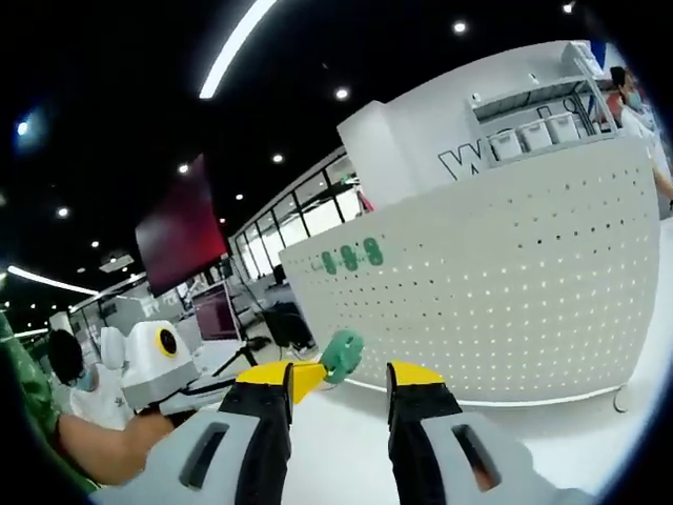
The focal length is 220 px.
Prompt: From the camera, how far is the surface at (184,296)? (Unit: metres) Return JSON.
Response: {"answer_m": 4.50}

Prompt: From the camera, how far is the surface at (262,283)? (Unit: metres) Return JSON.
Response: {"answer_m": 5.11}

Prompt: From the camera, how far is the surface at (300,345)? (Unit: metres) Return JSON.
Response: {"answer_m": 2.55}

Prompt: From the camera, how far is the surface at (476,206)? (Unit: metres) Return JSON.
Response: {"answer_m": 0.21}

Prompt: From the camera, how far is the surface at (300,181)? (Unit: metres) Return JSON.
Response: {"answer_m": 4.49}

